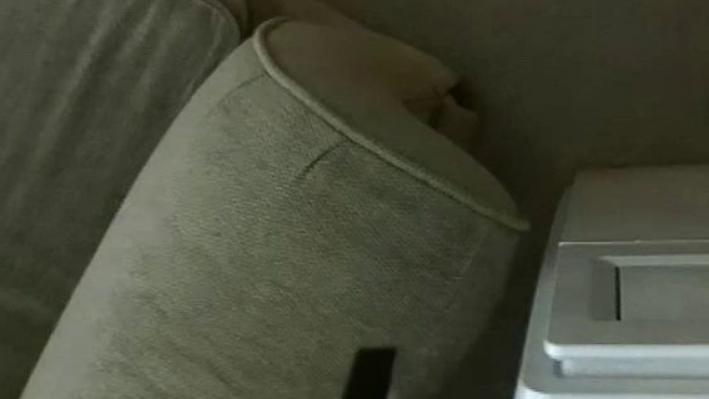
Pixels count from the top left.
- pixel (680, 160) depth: 47.2 inches
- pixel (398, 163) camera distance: 23.0 inches
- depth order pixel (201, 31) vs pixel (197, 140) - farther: Pixel (201, 31)
